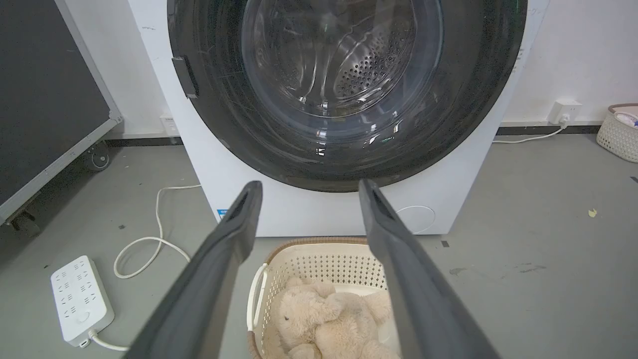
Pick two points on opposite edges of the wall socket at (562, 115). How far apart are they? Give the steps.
Actual span ≈ 10.8 cm
Edges: (558, 125), (571, 99)
Span in the image = √((571 - 558)² + (125 - 99)²) = 29 px
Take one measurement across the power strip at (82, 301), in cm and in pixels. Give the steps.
Actual span ≈ 11.4 cm
Edges: (57, 312), (105, 292)
Span in the image = √((105 - 57)² + (312 - 292)²) = 52 px
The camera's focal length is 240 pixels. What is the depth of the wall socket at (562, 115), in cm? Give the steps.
Depth = focal length · actual span / span in the image = 240 · 10.8 / 29 = 89.4 cm
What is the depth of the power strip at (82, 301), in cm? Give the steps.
Depth = focal length · actual span / span in the image = 240 · 11.4 / 52 = 52.6 cm
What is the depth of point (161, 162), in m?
1.04
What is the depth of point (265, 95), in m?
0.43
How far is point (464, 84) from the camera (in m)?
0.36
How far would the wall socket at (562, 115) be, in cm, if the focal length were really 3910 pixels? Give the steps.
Depth = focal length · actual span / span in the image = 3910 · 10.8 / 29 = 1456.1 cm
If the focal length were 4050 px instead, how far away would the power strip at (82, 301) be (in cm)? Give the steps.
Depth = focal length · actual span / span in the image = 4050 · 11.4 / 52 = 887.9 cm
